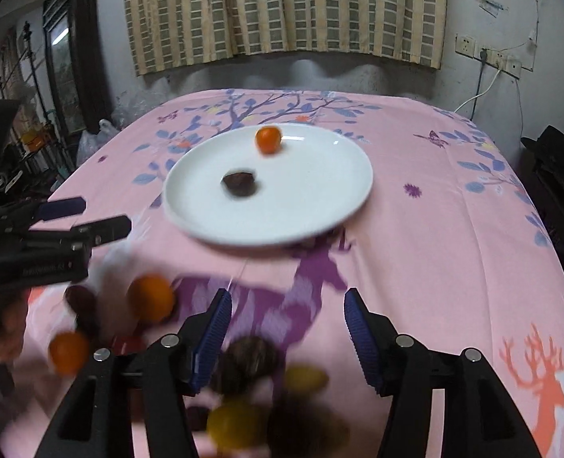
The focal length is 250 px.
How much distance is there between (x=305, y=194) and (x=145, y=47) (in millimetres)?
1289

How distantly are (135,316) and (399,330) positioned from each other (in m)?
0.235

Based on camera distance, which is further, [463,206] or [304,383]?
[463,206]

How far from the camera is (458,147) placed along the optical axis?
359 mm

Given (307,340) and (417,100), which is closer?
(307,340)

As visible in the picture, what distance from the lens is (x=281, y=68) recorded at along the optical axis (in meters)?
0.896

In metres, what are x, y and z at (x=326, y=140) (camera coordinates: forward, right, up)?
(0.343, 0.065, 0.131)

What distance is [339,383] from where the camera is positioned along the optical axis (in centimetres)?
14.7

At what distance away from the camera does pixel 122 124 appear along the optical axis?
1231 mm

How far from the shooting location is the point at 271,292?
8.17 inches

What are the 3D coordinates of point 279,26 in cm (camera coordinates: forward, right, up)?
(67.1, -1.4, 73.9)

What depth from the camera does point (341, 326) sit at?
0.590 ft

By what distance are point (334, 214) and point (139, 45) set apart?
1.362 meters

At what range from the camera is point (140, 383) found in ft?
0.203

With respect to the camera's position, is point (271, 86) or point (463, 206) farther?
point (271, 86)

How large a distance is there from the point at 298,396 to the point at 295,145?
0.329 m

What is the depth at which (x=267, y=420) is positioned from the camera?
0.379 feet

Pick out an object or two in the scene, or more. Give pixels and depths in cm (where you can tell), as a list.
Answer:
- dark brown fruit (239, 183): 27.9 cm
- white plate (307, 195): 28.6 cm
- small orange fruit (269, 140): 33.7 cm
- cable (497, 74)
